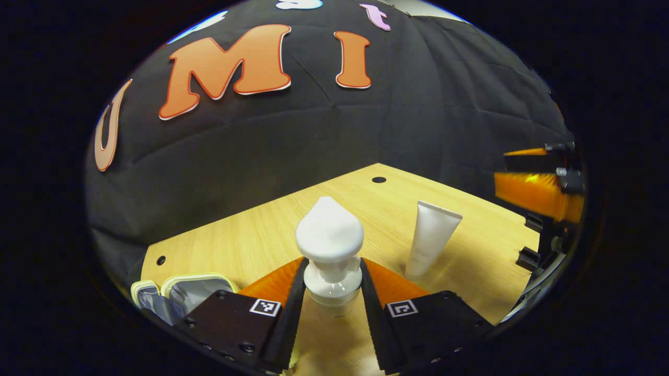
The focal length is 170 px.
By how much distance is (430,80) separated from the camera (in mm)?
474

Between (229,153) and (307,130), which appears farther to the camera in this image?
(307,130)

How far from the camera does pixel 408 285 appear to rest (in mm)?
87

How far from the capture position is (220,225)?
449 millimetres

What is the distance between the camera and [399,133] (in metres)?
0.76

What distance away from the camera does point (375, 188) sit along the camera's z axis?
55.2cm

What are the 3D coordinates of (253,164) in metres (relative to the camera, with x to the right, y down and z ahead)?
(-0.252, -0.091, 0.470)

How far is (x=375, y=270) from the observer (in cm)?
11.5

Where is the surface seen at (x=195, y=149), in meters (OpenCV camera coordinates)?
(-0.387, -0.130, 0.333)

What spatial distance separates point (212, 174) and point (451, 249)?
0.66m

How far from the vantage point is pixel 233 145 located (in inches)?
15.77

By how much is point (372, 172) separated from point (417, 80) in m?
0.56

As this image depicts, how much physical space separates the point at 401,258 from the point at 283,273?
24.9 centimetres

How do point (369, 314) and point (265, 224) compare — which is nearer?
point (369, 314)

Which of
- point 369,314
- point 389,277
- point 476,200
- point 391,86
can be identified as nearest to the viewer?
point 369,314

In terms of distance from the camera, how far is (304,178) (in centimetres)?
61.2

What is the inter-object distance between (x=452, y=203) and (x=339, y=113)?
20.15 inches

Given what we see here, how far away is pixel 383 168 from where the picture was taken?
2.379 ft

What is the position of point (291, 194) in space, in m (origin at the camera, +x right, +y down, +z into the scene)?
(-0.159, 0.014, 0.602)

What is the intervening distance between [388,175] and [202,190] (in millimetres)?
678

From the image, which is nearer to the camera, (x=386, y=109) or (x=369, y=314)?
(x=369, y=314)

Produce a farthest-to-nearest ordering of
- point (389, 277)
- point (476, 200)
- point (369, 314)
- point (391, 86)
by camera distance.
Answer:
point (391, 86), point (476, 200), point (389, 277), point (369, 314)

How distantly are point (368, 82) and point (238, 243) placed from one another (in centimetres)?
77.8
